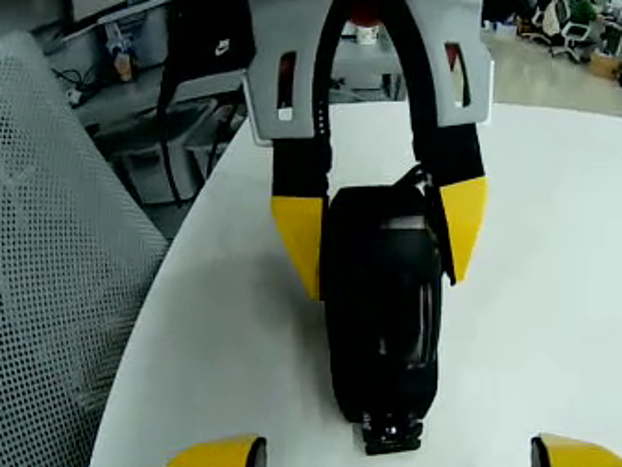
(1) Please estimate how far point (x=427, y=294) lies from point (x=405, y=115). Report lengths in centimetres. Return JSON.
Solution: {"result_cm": 36.0}
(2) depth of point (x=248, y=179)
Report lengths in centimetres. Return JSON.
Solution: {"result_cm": 35.3}
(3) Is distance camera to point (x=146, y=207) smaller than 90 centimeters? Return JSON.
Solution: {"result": false}
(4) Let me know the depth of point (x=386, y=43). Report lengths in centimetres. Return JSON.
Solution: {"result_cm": 101.0}
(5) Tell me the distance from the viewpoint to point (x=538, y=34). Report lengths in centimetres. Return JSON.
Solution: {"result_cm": 401.8}
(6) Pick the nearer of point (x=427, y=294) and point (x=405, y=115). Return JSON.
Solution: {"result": "point (x=427, y=294)"}
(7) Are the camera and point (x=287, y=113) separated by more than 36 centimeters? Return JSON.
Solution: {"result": false}
